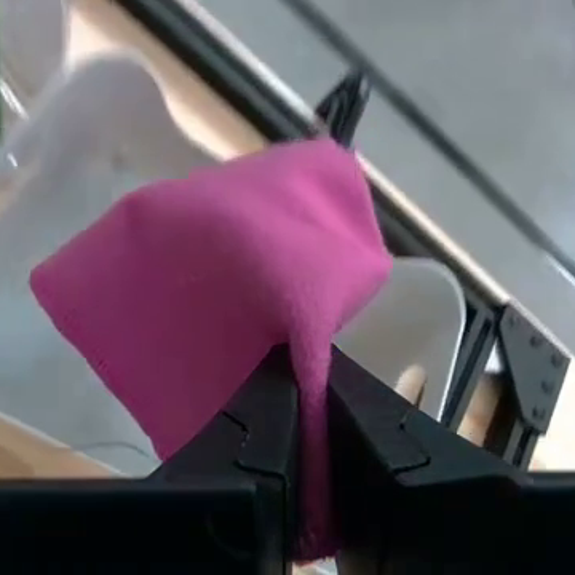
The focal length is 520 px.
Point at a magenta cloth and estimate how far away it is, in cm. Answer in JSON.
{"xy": [230, 262], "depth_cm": 11.4}
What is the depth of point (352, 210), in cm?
12.3
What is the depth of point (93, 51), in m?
0.285
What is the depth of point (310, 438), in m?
0.084
